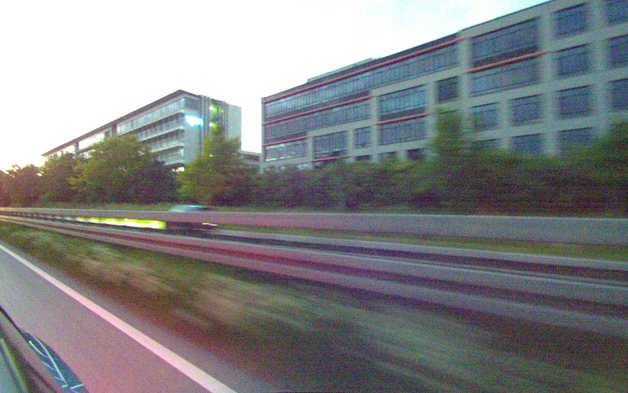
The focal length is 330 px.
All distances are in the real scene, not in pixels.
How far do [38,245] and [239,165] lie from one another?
29128 millimetres

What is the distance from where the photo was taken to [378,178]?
29.4 metres

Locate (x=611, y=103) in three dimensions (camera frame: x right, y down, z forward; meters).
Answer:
(23.94, -7.08, 25.82)

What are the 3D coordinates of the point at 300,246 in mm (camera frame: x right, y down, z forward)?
(-303, 1706, 11196)

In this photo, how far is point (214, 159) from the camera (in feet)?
122

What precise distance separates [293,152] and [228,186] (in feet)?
44.1

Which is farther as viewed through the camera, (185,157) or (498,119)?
(185,157)

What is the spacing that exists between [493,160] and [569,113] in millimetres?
10509

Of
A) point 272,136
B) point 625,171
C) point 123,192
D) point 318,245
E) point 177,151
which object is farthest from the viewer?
point 177,151

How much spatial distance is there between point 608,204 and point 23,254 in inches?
1083

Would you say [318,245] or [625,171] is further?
[625,171]

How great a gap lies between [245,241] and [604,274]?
10.8 metres

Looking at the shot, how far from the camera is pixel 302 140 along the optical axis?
4665 centimetres

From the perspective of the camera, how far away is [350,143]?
1634 inches

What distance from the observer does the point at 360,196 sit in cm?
2914

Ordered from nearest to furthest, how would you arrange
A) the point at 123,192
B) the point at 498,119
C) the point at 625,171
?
the point at 625,171 → the point at 498,119 → the point at 123,192

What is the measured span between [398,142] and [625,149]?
27.2 m

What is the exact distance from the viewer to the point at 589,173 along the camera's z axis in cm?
1934

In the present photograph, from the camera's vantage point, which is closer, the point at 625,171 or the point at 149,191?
the point at 625,171

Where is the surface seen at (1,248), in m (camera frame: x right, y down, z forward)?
(-10.13, 1.71, 10.74)

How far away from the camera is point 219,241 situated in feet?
41.5

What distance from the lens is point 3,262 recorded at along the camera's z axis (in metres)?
8.23

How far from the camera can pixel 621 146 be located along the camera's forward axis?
16.5m
